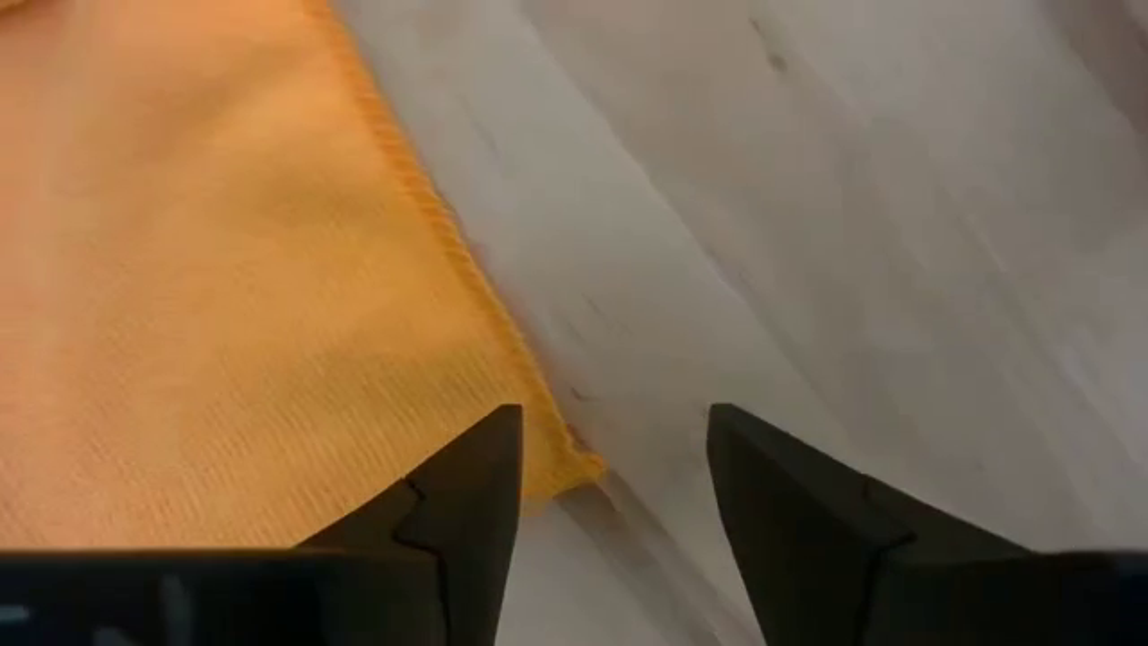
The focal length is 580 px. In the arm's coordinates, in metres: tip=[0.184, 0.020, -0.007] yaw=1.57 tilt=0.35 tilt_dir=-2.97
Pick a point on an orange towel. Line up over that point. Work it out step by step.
Orange towel: at (260, 341)
Where the gripper would land: (622, 417)
Error right in the image: about -0.074 m
Error up in the image: about 0.015 m
Image right, in the arm's axes = (cos(yaw), sin(yaw)) = (cos(1.57), sin(1.57)) = (0.001, 1.000)
Image up, in the arm's axes = (-sin(yaw), cos(yaw)) = (-1.000, 0.001)
Move = error right * image right + error up * image up = -0.074 * (0.001, 1.000) + 0.015 * (-1.000, 0.001) = (-0.015, -0.074) m
Goal = tip + move = (0.184, 0.020) + (-0.015, -0.074) = (0.169, -0.054) m
Length of the move = sqrt((-0.015)^2 + (-0.074)^2) = 0.076 m
Lined up to begin with (within 0.02 m)? 0.076 >= 0.02, so no
